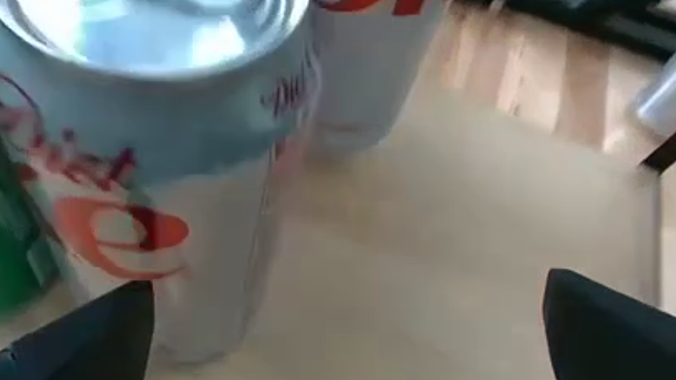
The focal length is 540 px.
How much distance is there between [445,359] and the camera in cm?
19.1

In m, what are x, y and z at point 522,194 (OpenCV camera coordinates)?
(0.080, 0.002, 0.246)

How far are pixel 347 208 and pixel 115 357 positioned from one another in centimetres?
14.5

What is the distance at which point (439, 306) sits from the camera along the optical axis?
7.99 inches

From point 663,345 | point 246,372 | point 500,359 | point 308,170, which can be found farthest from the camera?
point 308,170

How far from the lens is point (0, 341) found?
0.162 meters

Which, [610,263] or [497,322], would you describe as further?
[610,263]

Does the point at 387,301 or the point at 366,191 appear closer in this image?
the point at 387,301

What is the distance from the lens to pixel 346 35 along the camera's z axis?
16.3 cm

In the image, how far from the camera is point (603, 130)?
0.511 m

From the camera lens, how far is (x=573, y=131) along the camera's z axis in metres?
0.501

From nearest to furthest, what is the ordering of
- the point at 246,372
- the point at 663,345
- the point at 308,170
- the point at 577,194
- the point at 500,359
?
the point at 663,345 < the point at 246,372 < the point at 500,359 < the point at 308,170 < the point at 577,194

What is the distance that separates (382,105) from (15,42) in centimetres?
13.1

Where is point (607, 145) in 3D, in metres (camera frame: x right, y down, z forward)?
(0.233, -0.038, 0.500)

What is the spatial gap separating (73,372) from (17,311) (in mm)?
112

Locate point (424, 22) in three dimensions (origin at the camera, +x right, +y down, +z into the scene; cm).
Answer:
(2.5, -5.0, 16.8)

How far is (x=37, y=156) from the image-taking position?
0.090m

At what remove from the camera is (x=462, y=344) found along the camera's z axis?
19.6 centimetres

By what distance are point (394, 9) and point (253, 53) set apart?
81mm

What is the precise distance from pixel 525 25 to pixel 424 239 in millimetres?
437

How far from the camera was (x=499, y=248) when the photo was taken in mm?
226

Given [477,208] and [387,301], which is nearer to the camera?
[387,301]

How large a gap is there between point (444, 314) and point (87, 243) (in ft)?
0.444
